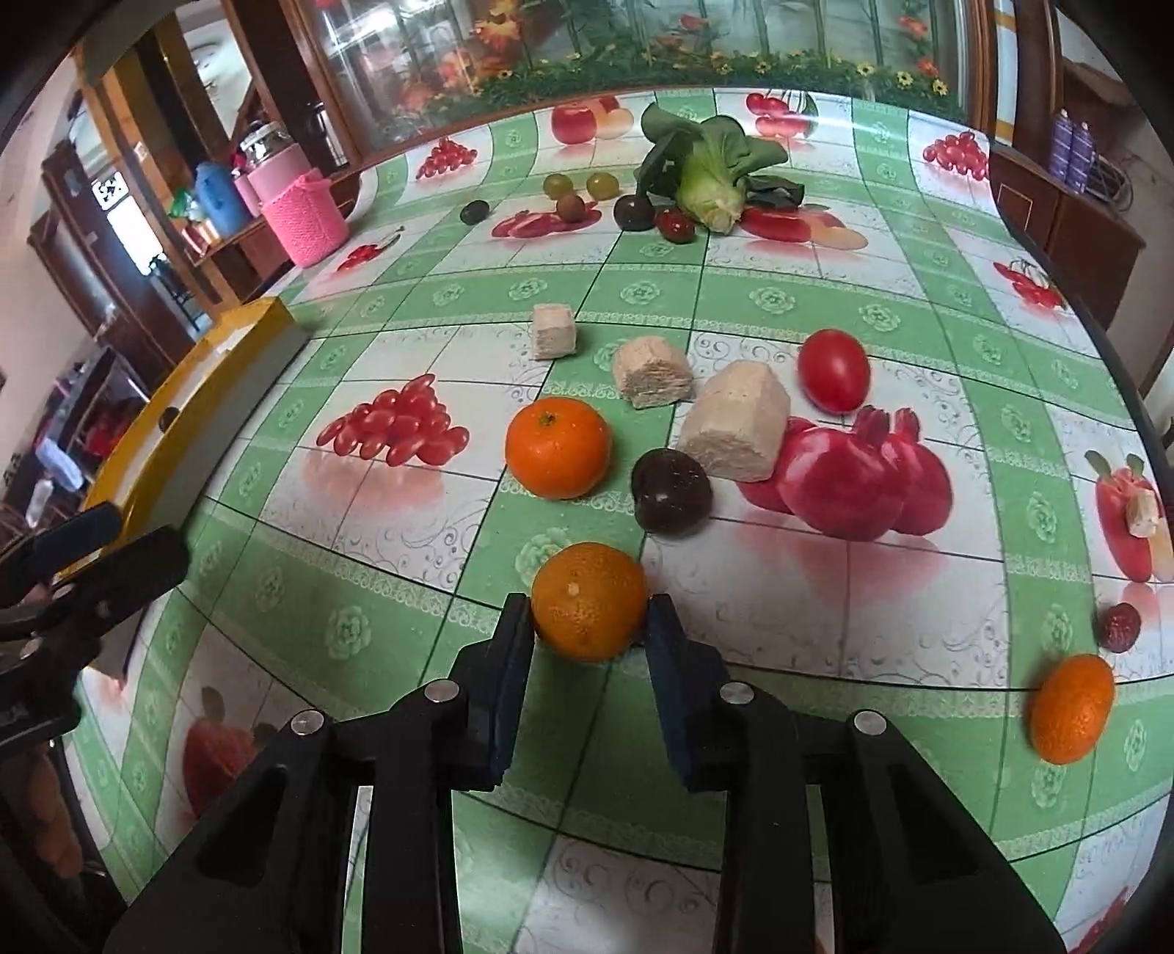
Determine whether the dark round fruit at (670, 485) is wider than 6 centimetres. no
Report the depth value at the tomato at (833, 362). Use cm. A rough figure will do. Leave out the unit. 14
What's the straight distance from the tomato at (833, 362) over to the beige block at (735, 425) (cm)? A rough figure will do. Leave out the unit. 5
